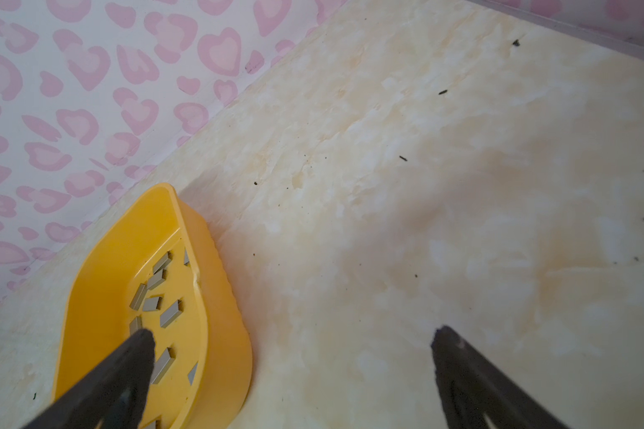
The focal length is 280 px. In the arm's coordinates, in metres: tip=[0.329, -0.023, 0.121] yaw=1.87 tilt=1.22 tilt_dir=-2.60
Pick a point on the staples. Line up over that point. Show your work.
Staples: pixel (170, 314)
Spot straight below the gripper: (394, 377)
Offset right in the picture ≈ -0.208 m
Offset up in the picture ≈ 0.064 m
Picture right, in the arm's axes = (cos(yaw), sin(yaw)) = (cos(1.87), sin(1.87)) = (-0.295, 0.956)
Picture up, in the arm's axes = (-sin(yaw), cos(yaw)) = (-0.956, -0.295)
Move = offset right * picture right + offset up * picture up = -0.208 * (-0.295, 0.956) + 0.064 * (-0.956, -0.295) = (0.000, -0.218) m
Goal = tip + move = (0.329, -0.023) + (0.000, -0.218) = (0.329, -0.241) m
Length of the move = sqrt(0.000^2 + (-0.218)^2) = 0.218 m
Already lined up (within 0.02 m)? 0.218 >= 0.02, so no
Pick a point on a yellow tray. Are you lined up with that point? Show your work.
Yellow tray: pixel (226, 301)
Spot straight below the gripper: (394, 377)
Offset right in the picture ≈ -0.113 m
Offset up in the picture ≈ 0.054 m
Picture right, in the arm's axes = (cos(yaw), sin(yaw)) = (cos(1.87), sin(1.87)) = (-0.295, 0.956)
Picture up, in the arm's axes = (-sin(yaw), cos(yaw)) = (-0.956, -0.295)
Move = offset right * picture right + offset up * picture up = -0.113 * (-0.295, 0.956) + 0.054 * (-0.956, -0.295) = (-0.018, -0.124) m
Goal = tip + move = (0.329, -0.023) + (-0.018, -0.124) = (0.311, -0.147) m
Length of the move = sqrt((-0.018)^2 + (-0.124)^2) = 0.125 m
Lined up (within 0.02 m)? 0.125 >= 0.02, so no
